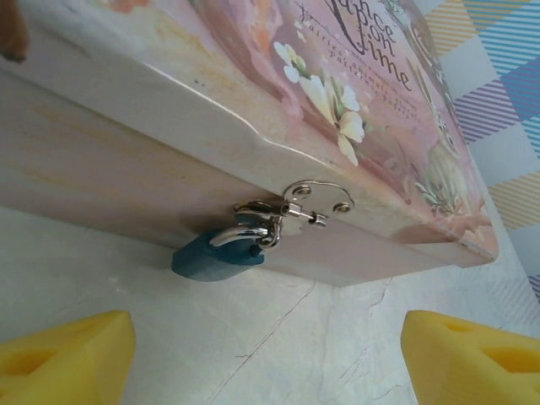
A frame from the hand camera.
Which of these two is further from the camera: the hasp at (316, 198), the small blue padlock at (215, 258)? small blue padlock
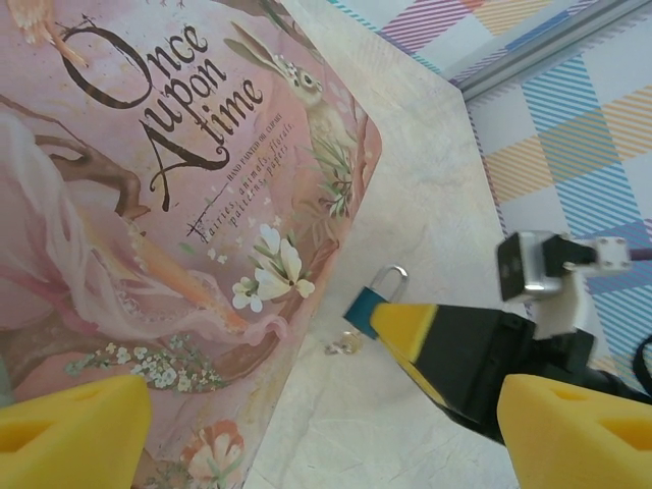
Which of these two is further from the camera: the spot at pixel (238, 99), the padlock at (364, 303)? padlock at (364, 303)
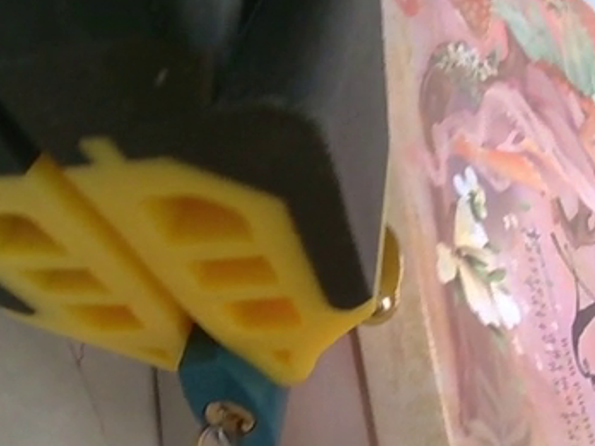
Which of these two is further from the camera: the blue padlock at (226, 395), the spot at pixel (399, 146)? spot at pixel (399, 146)
